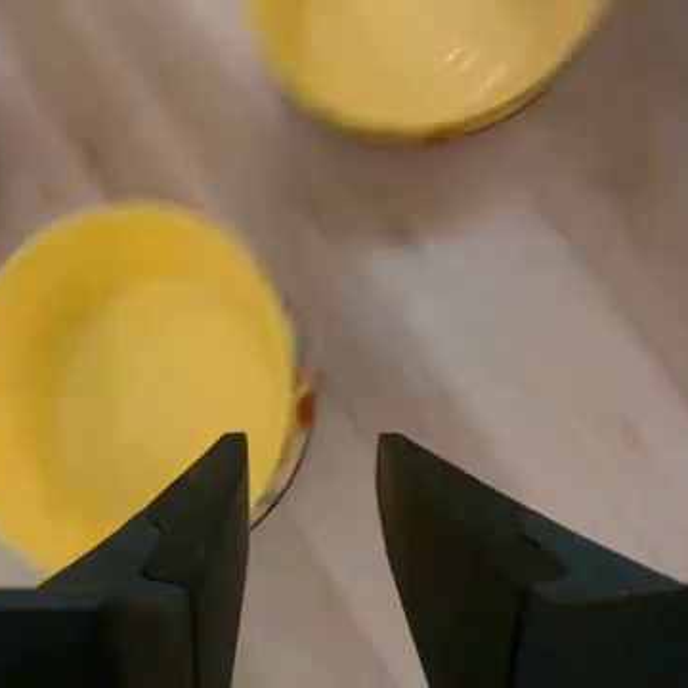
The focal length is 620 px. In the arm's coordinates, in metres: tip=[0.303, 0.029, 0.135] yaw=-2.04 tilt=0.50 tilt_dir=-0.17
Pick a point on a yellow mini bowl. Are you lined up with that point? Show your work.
Yellow mini bowl: at (406, 67)
Spot straight below the gripper: (336, 433)
Error right in the image ≈ 0.029 m
Error up in the image ≈ 0.141 m
Image right, in the arm's axes = (cos(yaw), sin(yaw)) = (cos(-2.04), sin(-2.04)) = (-0.452, -0.892)
Image up, in the arm's axes = (-sin(yaw), cos(yaw)) = (0.892, -0.452)
Move = error right × image right + error up × image up = 0.029 × (-0.452, -0.892) + 0.141 × (0.892, -0.452) = (0.113, -0.090) m
New position = tip + move = (0.303, 0.029) + (0.113, -0.090) = (0.416, -0.061) m
Length of the move = √(0.113² + (-0.090)²) = 0.144 m
Lined up (within 0.02 m)? 0.144 ≥ 0.02, so no
